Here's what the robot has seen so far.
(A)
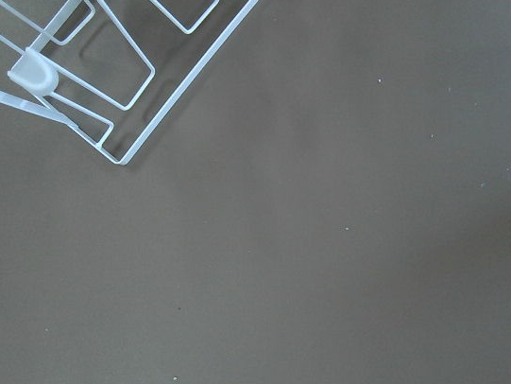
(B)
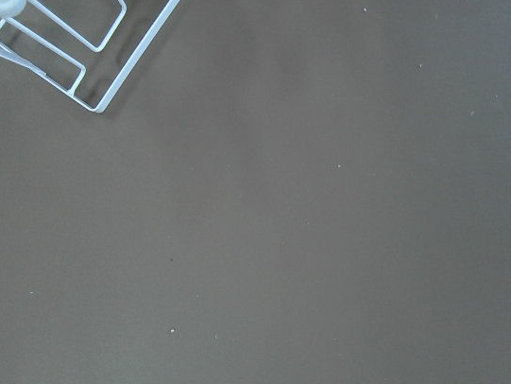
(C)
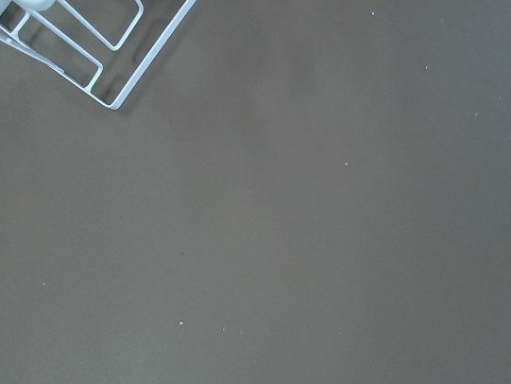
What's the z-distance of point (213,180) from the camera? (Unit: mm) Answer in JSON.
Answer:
{"value_mm": 387}
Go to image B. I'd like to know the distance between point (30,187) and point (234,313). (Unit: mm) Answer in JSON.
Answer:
{"value_mm": 205}
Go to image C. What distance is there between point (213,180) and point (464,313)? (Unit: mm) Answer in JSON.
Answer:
{"value_mm": 253}
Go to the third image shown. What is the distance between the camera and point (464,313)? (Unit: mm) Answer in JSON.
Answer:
{"value_mm": 386}
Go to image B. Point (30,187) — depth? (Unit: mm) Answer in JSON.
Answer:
{"value_mm": 381}
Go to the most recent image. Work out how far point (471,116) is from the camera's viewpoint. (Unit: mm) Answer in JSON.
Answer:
{"value_mm": 379}
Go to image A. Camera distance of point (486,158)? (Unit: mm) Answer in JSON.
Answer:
{"value_mm": 370}
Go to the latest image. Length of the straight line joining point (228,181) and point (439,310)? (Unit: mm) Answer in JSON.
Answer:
{"value_mm": 220}
